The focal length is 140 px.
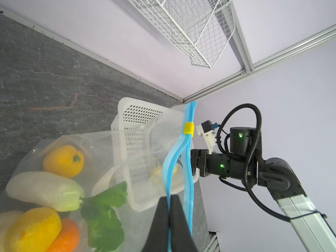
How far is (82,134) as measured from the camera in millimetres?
362

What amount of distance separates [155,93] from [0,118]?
50.4cm

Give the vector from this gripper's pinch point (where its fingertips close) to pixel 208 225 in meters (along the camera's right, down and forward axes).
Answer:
(0.229, 0.471, 0.709)

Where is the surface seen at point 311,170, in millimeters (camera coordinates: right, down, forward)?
(587, 170, 586)

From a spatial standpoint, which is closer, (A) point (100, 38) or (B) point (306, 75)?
(A) point (100, 38)

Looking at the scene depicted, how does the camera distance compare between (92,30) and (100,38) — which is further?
(100,38)

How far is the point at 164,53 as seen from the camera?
546 millimetres

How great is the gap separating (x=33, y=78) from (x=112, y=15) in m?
0.247

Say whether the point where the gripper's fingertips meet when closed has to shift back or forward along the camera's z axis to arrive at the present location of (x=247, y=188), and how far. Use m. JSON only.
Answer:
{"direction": "forward", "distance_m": 0.245}

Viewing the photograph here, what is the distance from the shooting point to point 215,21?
17.15 inches

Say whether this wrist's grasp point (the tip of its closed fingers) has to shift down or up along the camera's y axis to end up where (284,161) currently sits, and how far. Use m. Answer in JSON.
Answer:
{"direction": "down", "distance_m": 0.029}

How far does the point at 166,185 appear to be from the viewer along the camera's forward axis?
97 mm

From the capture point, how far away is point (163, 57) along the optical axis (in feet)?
1.850

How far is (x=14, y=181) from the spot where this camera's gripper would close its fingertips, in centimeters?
30.2

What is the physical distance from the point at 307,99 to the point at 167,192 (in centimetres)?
80.5

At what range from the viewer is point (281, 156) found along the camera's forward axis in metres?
0.648

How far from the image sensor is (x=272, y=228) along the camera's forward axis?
0.644m

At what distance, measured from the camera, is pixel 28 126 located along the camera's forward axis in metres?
0.285

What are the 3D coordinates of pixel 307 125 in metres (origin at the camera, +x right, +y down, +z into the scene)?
(0.589, -0.004, 0.607)

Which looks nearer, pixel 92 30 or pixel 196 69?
pixel 92 30

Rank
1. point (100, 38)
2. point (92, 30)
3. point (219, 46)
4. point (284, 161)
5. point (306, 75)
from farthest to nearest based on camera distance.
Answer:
point (306, 75) > point (219, 46) > point (100, 38) > point (92, 30) > point (284, 161)

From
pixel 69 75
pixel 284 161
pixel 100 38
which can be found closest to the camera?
pixel 284 161

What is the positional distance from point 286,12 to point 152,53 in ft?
1.511

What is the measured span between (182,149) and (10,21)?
1.546 feet

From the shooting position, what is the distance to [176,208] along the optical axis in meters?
0.080

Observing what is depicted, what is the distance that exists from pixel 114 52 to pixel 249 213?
0.889 meters

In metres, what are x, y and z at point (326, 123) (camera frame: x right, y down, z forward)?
(0.634, -0.009, 0.572)
